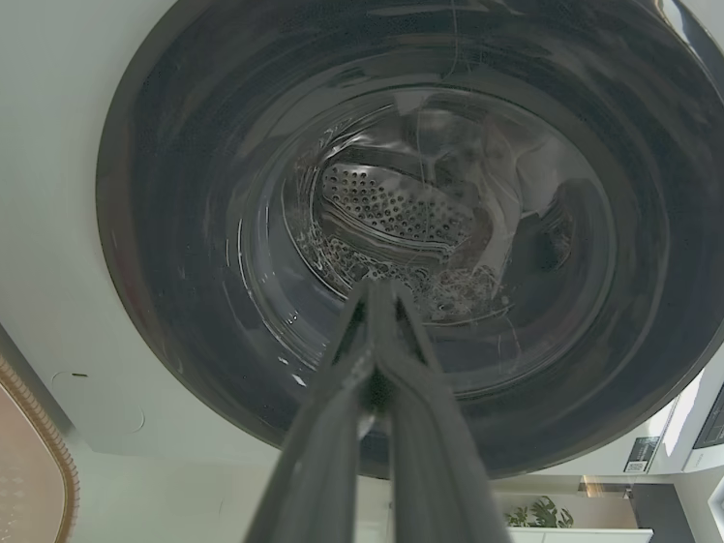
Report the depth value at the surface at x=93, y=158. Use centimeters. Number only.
35.9
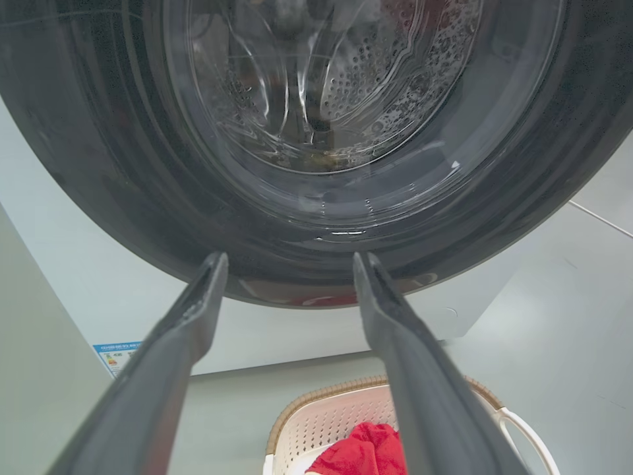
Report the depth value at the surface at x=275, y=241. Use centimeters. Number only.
32.4
